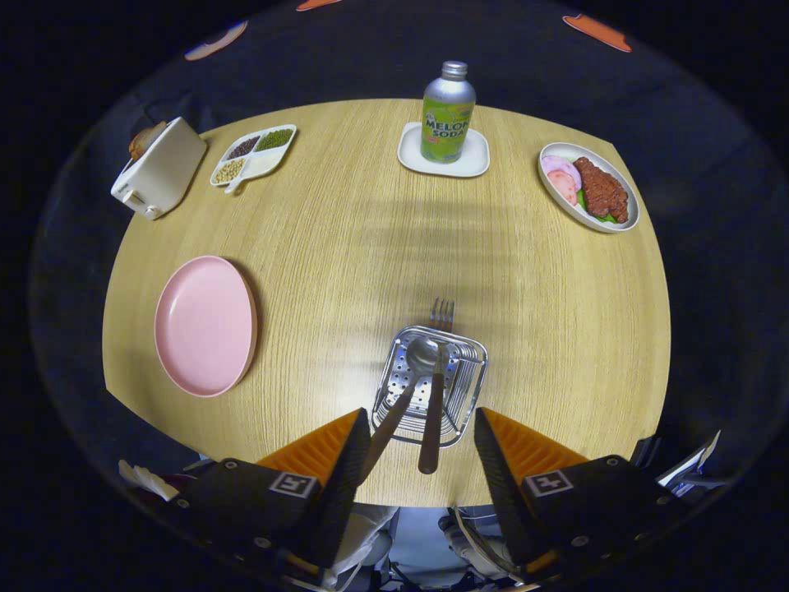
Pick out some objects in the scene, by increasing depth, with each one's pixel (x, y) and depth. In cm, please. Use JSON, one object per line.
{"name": "pink plate", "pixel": [205, 320], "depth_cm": 27.7}
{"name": "brown fried meat", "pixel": [604, 195], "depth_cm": 31.6}
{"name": "white divided dish", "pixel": [256, 164], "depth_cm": 31.9}
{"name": "white divided dish", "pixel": [474, 159], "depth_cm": 34.2}
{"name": "white divided dish", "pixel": [569, 151], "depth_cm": 34.3}

